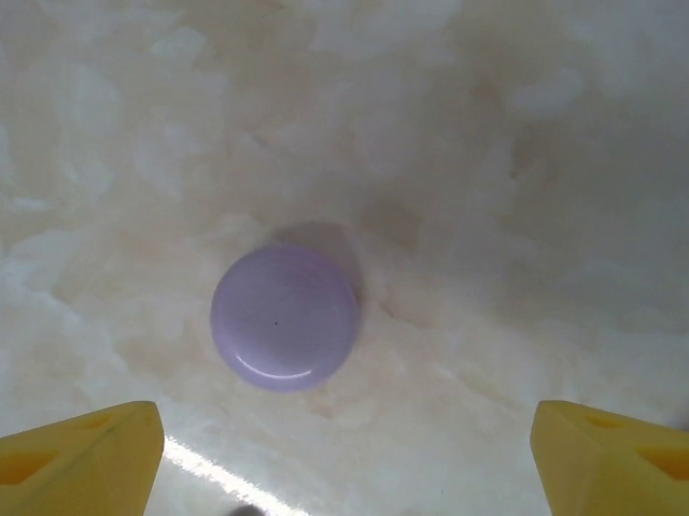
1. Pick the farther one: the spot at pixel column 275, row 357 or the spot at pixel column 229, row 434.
spot at pixel column 229, row 434
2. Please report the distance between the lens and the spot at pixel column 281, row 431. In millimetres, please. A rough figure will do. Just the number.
155
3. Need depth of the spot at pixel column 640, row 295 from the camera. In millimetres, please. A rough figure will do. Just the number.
141
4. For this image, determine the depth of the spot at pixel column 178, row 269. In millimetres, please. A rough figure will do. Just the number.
159
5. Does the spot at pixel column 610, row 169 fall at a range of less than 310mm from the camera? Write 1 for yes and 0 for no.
1
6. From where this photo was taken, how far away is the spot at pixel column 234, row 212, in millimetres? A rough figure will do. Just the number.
156
